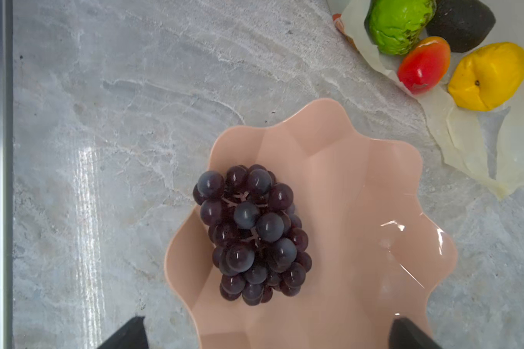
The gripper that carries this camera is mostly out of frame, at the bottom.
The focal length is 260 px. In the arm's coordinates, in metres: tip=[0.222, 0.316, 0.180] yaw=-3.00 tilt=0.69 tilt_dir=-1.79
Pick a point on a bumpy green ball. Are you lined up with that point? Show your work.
Bumpy green ball: at (400, 16)
Going straight down, the gripper lands at: (235, 282)
Offset right in the picture ≈ 0.176 m
Offset up in the picture ≈ 0.257 m
Picture right, in the arm's axes = (cos(yaw), sin(yaw)) = (cos(-3.00), sin(-3.00)) = (-0.990, -0.141)
Picture up, in the arm's axes = (-sin(yaw), cos(yaw)) = (0.141, -0.990)
Move = offset right × picture right + offset up × picture up = 0.176 × (-0.990, -0.141) + 0.257 × (0.141, -0.990) = (-0.138, -0.279) m
Target = tip + move = (0.222, 0.316) + (-0.138, -0.279) = (0.084, 0.037) m
Distance to move = √((-0.138)² + (-0.279)²) = 0.311 m
Lined up (within 0.02 m)? 0.311 ≥ 0.02, so no
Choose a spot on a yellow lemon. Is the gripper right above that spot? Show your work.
Yellow lemon: at (487, 76)
Going straight down, the gripper lands at: (235, 282)
Offset right in the picture ≈ 0.299 m
Offset up in the picture ≈ 0.211 m
Picture right, in the arm's axes = (cos(yaw), sin(yaw)) = (cos(-3.00), sin(-3.00)) = (-0.990, -0.141)
Picture up, in the arm's axes = (-sin(yaw), cos(yaw)) = (0.141, -0.990)
Move = offset right × picture right + offset up × picture up = 0.299 × (-0.990, -0.141) + 0.211 × (0.141, -0.990) = (-0.266, -0.251) m
Target = tip + move = (0.222, 0.316) + (-0.266, -0.251) = (-0.044, 0.065) m
Distance to move = √((-0.266)² + (-0.251)²) = 0.366 m
Lined up (within 0.02 m)? 0.366 ≥ 0.02, so no
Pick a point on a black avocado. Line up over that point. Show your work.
Black avocado: at (460, 24)
Going straight down, the gripper lands at: (235, 282)
Offset right in the picture ≈ 0.278 m
Offset up in the picture ≈ 0.280 m
Picture right, in the arm's axes = (cos(yaw), sin(yaw)) = (cos(-3.00), sin(-3.00)) = (-0.990, -0.141)
Picture up, in the arm's axes = (-sin(yaw), cos(yaw)) = (0.141, -0.990)
Move = offset right × picture right + offset up × picture up = 0.278 × (-0.990, -0.141) + 0.280 × (0.141, -0.990) = (-0.236, -0.316) m
Target = tip + move = (0.222, 0.316) + (-0.236, -0.316) = (-0.014, 0.000) m
Distance to move = √((-0.236)² + (-0.316)²) = 0.394 m
Lined up before the move (within 0.02 m)? 0.394 ≥ 0.02, so no
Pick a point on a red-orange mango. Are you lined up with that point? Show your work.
Red-orange mango: at (423, 64)
Going straight down, the gripper lands at: (235, 282)
Offset right in the picture ≈ 0.215 m
Offset up in the picture ≈ 0.217 m
Picture right, in the arm's axes = (cos(yaw), sin(yaw)) = (cos(-3.00), sin(-3.00)) = (-0.990, -0.141)
Picture up, in the arm's axes = (-sin(yaw), cos(yaw)) = (0.141, -0.990)
Move = offset right × picture right + offset up × picture up = 0.215 × (-0.990, -0.141) + 0.217 × (0.141, -0.990) = (-0.182, -0.245) m
Target = tip + move = (0.222, 0.316) + (-0.182, -0.245) = (0.040, 0.071) m
Distance to move = √((-0.182)² + (-0.245)²) = 0.305 m
Lined up (within 0.02 m)? 0.305 ≥ 0.02, so no
